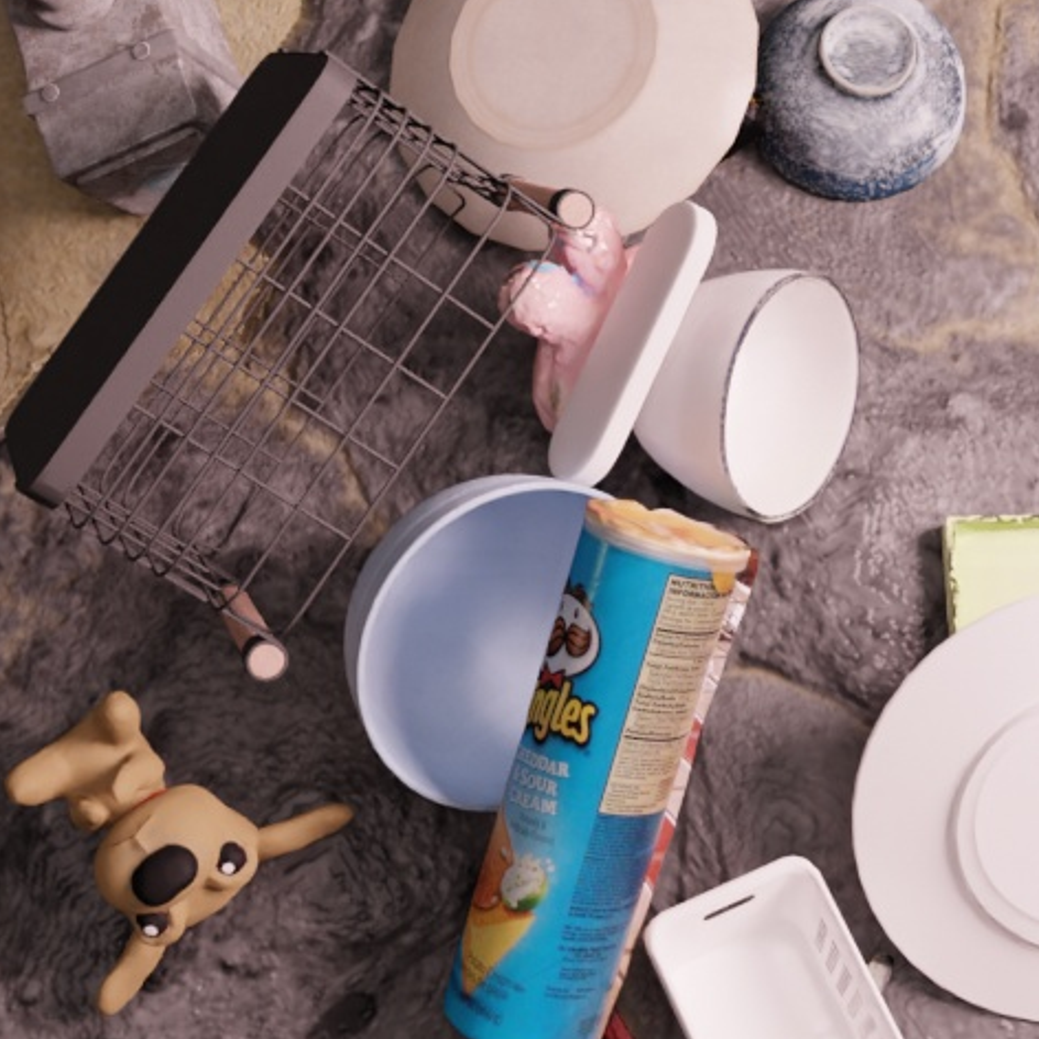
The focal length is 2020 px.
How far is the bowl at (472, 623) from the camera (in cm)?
88.8
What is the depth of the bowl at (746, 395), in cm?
92.6
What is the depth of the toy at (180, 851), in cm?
86.1
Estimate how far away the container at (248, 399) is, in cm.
85.8
